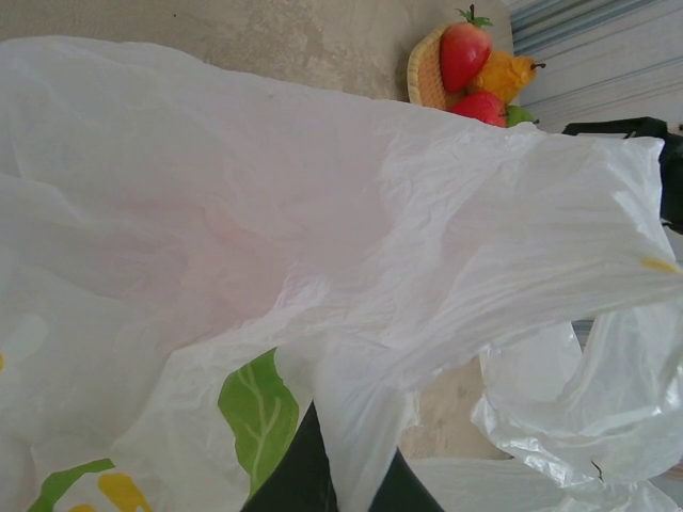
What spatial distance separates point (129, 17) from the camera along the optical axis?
0.772ft

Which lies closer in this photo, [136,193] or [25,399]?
[25,399]

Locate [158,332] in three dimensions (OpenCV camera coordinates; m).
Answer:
(-0.099, 0.044, 0.229)

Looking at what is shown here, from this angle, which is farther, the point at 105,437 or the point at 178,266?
the point at 178,266

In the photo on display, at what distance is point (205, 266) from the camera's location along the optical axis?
247mm

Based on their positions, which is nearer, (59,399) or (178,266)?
(59,399)

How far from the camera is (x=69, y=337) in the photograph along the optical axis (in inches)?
7.92

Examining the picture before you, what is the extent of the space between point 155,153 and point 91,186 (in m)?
0.037

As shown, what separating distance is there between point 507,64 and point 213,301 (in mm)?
437

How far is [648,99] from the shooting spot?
2.150 feet

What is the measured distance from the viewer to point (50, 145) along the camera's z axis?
0.673 ft

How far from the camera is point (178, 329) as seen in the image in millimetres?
234

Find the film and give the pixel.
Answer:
(352,320)

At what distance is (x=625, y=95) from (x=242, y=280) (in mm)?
733

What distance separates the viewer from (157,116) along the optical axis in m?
0.231

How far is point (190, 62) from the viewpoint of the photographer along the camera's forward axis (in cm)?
25.0

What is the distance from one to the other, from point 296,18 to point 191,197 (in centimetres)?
19.1

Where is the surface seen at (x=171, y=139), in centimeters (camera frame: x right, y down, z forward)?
(-9.3, -6.4, 23.2)
